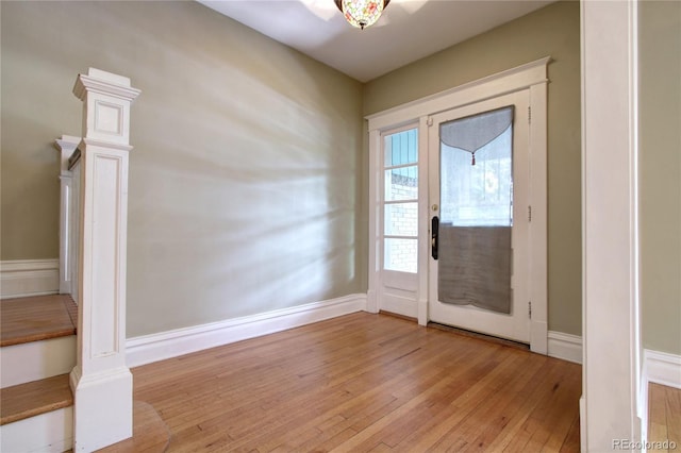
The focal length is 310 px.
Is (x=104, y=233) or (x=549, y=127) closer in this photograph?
(x=104, y=233)

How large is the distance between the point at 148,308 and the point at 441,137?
9.37 feet

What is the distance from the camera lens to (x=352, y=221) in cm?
367

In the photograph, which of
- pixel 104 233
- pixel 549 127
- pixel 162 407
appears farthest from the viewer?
pixel 549 127

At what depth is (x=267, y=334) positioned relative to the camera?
9.18 feet

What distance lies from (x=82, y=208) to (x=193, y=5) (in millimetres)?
2035

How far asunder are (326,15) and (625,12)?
2.05 m

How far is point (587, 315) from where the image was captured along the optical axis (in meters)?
1.29

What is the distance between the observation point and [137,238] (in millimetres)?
2156

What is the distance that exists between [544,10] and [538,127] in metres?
0.93

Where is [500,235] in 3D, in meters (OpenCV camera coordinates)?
(1.35, 0.08, 2.65)

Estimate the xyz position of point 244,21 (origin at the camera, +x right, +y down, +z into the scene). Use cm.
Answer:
(-83, -176, 270)

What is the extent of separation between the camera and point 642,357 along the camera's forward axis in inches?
72.9

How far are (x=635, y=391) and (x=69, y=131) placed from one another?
126 inches

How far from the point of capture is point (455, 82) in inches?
116

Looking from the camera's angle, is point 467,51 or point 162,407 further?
point 467,51

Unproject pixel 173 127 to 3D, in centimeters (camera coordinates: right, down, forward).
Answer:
(-123, -74, 232)

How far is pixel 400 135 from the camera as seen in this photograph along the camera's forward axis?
3.49 meters

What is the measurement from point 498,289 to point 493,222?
57cm

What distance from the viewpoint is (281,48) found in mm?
3006

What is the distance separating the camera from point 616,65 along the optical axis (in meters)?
1.25

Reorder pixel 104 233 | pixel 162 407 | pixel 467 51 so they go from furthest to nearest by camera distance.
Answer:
pixel 467 51 → pixel 162 407 → pixel 104 233

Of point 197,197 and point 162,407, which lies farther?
point 197,197
